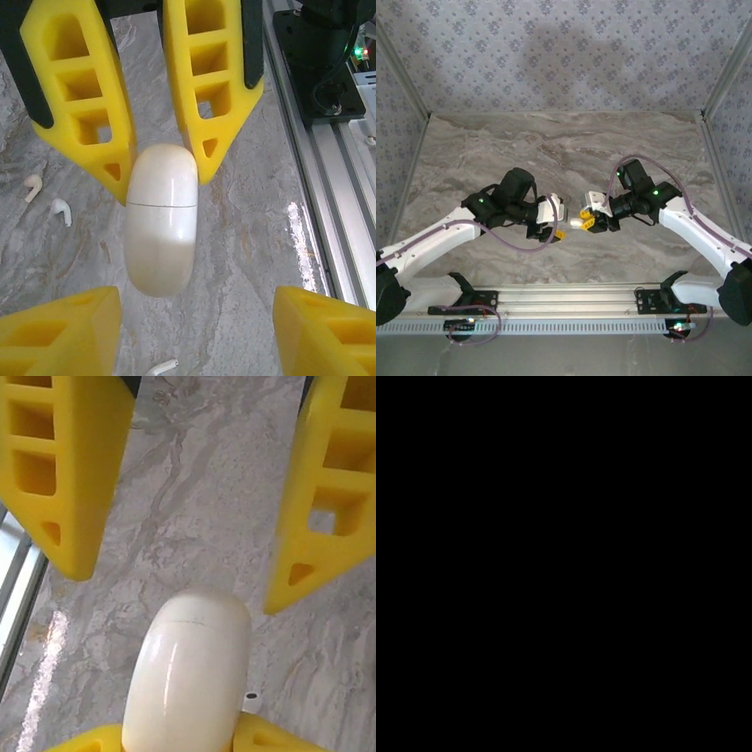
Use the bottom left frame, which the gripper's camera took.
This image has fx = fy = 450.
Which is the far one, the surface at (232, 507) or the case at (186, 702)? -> The surface at (232, 507).
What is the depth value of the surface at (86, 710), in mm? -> Around 277 mm.
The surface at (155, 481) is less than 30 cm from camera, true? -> No.
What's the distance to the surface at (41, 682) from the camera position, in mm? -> Around 286 mm.
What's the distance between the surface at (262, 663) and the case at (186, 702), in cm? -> Around 23 cm.
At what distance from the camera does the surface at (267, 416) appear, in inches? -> Around 17 in.
